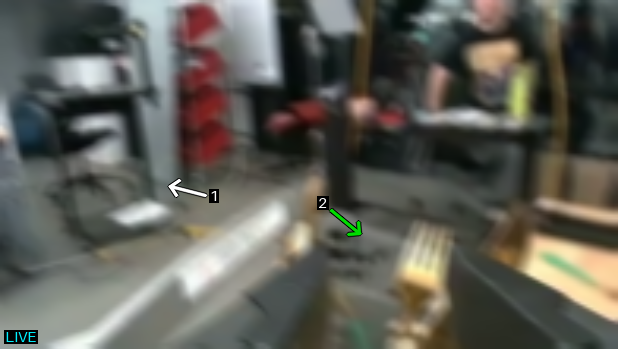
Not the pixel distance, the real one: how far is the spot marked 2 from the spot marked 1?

Between the spot marked 2 and the spot marked 1, the distance is 3.75 m.

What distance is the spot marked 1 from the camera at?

In camera coordinates, the spot marked 1 has a depth of 3.91 m.

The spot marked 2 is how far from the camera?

The picture puts the spot marked 2 at a depth of 0.35 m.

